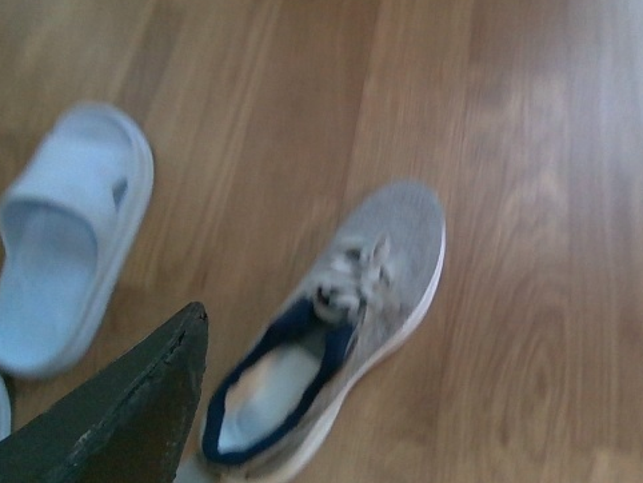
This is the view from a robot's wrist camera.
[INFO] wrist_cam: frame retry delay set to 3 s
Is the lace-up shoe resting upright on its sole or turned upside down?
It is resting upright on its sole.

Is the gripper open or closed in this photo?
Can't tell from this view

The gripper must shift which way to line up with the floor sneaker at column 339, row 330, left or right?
Left

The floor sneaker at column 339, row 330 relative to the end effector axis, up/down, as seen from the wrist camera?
Down: 17.8 cm

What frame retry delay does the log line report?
The log line reports a frame retry delay of 3 s.

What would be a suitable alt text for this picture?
A blurry view of a grey sneaker and a pale slide sandal on a wood-grain surface.

